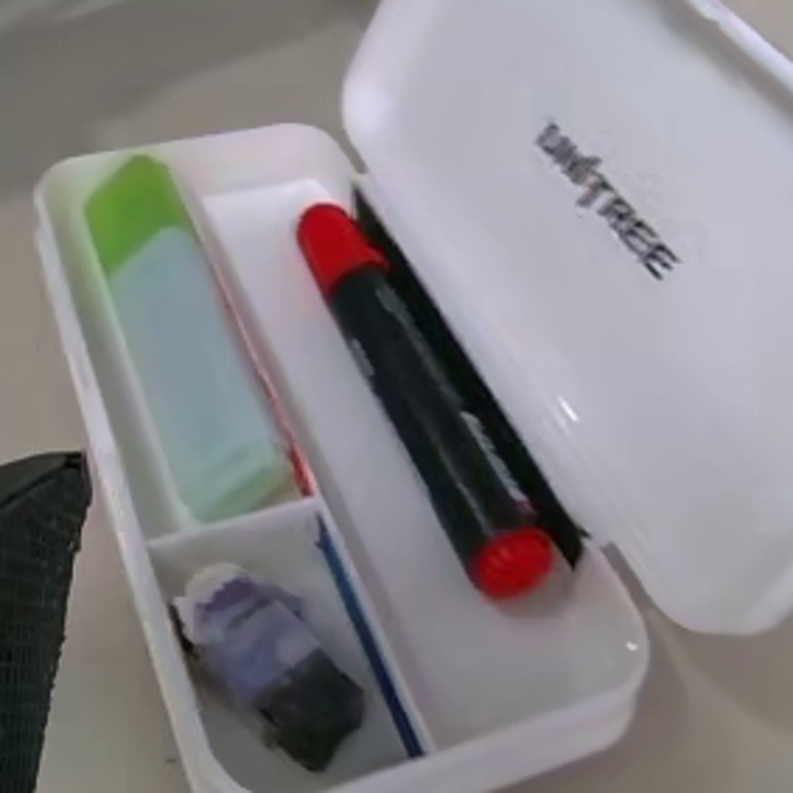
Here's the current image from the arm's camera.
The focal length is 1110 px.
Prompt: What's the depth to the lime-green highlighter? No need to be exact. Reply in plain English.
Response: The image puts the lime-green highlighter at a depth of 24 cm.

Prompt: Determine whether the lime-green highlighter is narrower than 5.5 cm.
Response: Yes.

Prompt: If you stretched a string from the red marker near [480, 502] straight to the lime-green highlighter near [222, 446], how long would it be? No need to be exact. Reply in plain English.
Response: The segment joining the red marker near [480, 502] and the lime-green highlighter near [222, 446] has a length of 6 cm.

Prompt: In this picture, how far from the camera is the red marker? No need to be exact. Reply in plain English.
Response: From the lens, the red marker is about 22 cm away.

